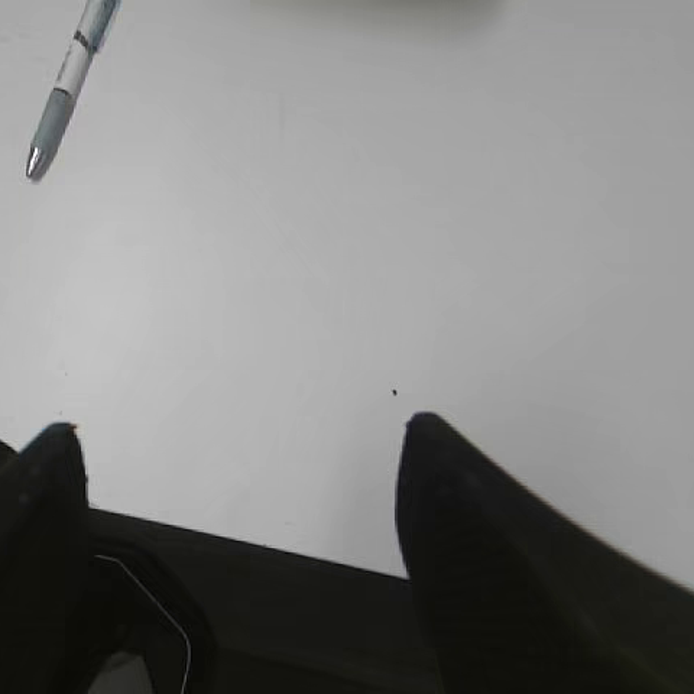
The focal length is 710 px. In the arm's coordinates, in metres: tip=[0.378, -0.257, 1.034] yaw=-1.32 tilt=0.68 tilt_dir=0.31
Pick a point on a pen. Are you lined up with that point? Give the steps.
Pen: pixel (70, 87)
Going straight down, the gripper lands at: (259, 488)
Gap right in the image ≈ -0.104 m
Gap up in the image ≈ 0.225 m
Image right, in the arm's axes = (cos(yaw), sin(yaw)) = (cos(-1.32), sin(-1.32)) = (0.248, -0.969)
Image up, in the arm's axes = (-sin(yaw), cos(yaw)) = (0.969, 0.248)
Move = gap right × image right + gap up × image up = -0.104 × (0.248, -0.969) + 0.225 × (0.969, 0.248) = (0.192, 0.157) m
Goal = tip + move = (0.378, -0.257) + (0.192, 0.157) = (0.570, -0.100) m
Distance to move = √(0.192² + 0.157²) = 0.248 m
Lined up (within 0.02 m)? 0.248 ≥ 0.02, so no
